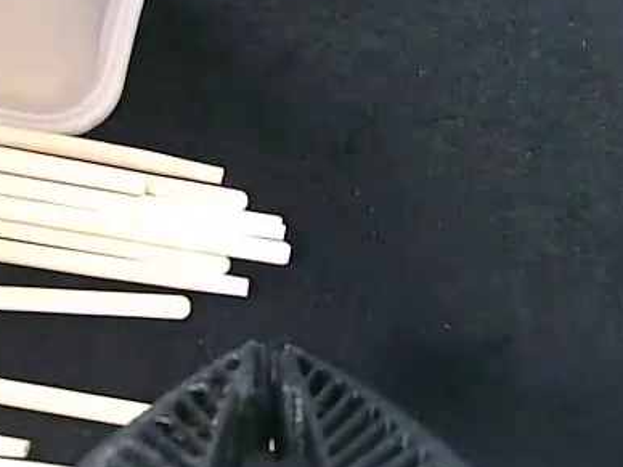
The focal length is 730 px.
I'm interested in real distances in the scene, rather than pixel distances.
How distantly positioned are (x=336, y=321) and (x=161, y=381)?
45 millimetres

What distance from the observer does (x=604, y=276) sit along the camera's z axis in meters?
0.187

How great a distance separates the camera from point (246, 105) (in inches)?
7.99

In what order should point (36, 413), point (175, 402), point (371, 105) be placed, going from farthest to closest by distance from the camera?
point (371, 105), point (36, 413), point (175, 402)

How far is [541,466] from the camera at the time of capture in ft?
0.554

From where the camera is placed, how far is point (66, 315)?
0.586 feet

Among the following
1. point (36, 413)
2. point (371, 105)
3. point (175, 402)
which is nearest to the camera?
point (175, 402)

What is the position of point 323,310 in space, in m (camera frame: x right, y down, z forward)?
(0.003, 0.019, 0.181)

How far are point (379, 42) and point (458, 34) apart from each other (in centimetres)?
2.3

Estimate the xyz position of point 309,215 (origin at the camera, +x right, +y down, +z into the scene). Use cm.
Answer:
(-0.1, -0.5, 19.1)

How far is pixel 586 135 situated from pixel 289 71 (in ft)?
0.277

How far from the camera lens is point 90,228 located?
18.4 centimetres

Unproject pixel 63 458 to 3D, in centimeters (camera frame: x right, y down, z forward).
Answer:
(-5.7, 5.2, 16.6)

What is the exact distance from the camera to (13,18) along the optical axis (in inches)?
6.33

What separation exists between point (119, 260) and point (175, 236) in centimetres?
1.5

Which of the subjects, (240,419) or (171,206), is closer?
(240,419)

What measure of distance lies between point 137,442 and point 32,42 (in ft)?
0.346

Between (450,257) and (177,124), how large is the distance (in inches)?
3.21

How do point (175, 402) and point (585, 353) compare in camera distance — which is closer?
point (175, 402)

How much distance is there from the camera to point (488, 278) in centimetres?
18.6

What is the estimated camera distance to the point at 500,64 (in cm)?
21.0

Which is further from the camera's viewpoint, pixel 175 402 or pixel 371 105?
pixel 371 105

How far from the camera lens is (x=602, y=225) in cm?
19.2
